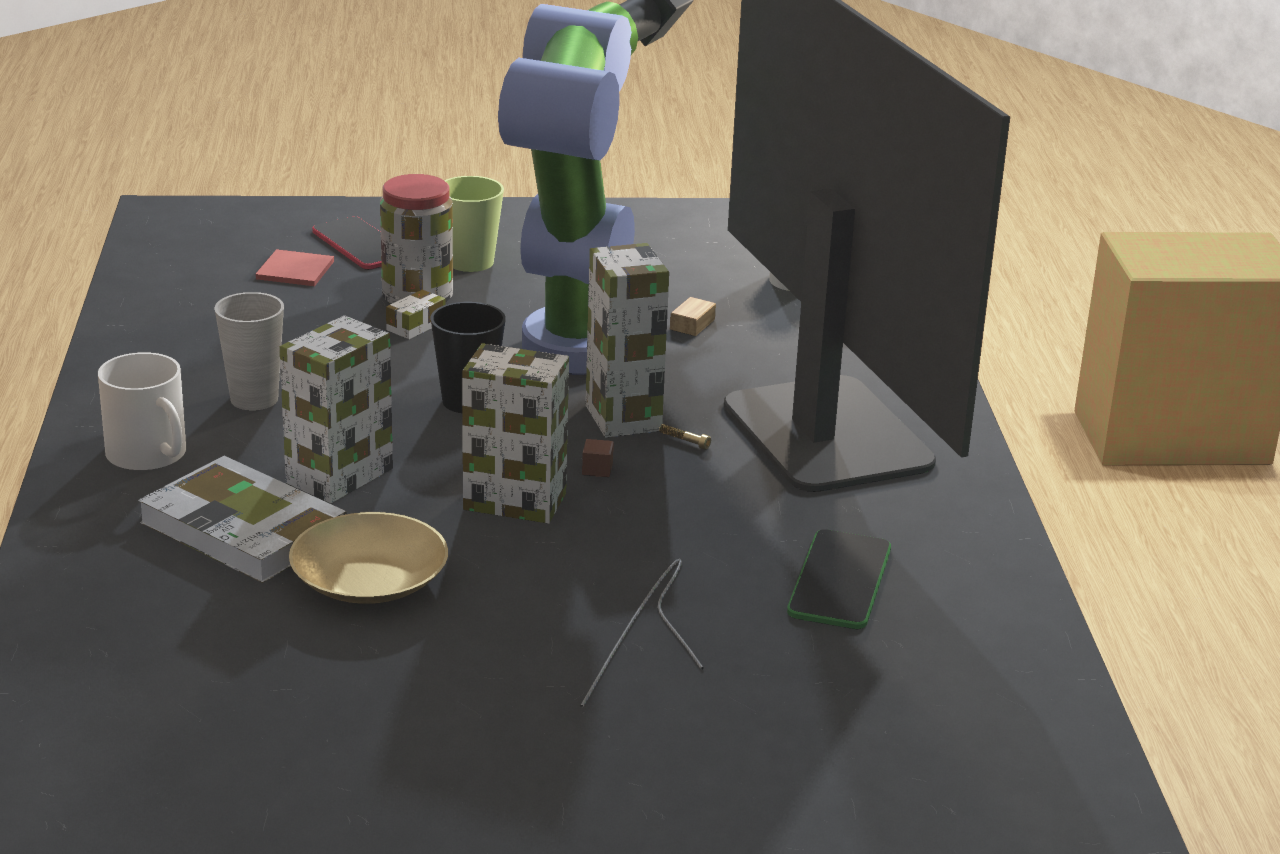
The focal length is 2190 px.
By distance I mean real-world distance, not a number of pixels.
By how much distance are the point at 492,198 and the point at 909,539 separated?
76.4cm

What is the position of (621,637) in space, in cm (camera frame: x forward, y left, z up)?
(203.7, 1.7, -19.6)

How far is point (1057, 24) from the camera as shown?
5.791 m

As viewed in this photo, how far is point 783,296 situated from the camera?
8.870ft

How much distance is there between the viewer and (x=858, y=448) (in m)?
2.354

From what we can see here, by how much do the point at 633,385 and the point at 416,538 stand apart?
33.4cm

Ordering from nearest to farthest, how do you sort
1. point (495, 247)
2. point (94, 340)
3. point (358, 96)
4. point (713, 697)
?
point (713, 697) < point (94, 340) < point (495, 247) < point (358, 96)

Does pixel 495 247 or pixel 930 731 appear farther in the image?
pixel 495 247

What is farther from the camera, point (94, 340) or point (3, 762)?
point (94, 340)

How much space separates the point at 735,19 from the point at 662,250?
3.331 metres

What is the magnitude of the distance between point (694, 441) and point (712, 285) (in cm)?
41.3

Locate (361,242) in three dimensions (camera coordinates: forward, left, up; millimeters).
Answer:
(2779, 353, 234)

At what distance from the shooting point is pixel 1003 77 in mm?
5677

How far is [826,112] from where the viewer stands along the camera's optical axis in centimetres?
227.2

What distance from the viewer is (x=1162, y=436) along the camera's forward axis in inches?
152.70

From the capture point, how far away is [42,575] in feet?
6.886

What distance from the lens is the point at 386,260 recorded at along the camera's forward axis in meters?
2.613
